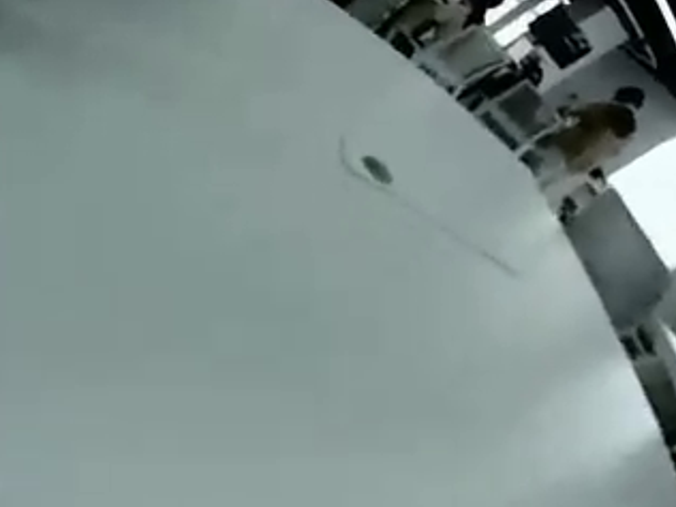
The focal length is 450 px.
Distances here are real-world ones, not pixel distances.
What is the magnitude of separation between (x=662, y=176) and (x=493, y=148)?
4.934 meters

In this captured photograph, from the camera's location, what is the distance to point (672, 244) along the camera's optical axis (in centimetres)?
405.7

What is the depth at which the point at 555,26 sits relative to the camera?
2.918 metres

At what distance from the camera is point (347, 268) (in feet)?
1.044

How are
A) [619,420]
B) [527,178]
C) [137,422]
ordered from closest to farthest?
1. [137,422]
2. [619,420]
3. [527,178]

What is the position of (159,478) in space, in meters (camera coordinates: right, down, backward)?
(-0.075, 0.079, -0.152)

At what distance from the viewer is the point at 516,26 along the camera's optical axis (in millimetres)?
5854

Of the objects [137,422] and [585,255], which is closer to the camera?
[137,422]

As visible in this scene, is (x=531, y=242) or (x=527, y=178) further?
(x=527, y=178)

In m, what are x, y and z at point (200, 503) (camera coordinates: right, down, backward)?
(-0.061, 0.091, -0.154)

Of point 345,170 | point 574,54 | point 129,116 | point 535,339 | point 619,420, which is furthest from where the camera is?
point 574,54

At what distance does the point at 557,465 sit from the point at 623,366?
0.502 m

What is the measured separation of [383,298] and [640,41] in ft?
21.756

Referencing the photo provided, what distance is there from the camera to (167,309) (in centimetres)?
20.6

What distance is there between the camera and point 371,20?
283.6 centimetres

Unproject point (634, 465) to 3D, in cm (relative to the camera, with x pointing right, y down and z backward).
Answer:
(39.1, 27.6, -46.2)

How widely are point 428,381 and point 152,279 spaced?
7.59 inches

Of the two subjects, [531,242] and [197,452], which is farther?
[531,242]

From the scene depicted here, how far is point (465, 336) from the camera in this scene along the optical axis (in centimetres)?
36.7

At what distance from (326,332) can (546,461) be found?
9.18 inches

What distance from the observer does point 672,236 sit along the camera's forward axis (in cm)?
408.5

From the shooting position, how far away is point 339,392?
0.789 ft

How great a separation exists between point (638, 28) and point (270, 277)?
20.685 ft
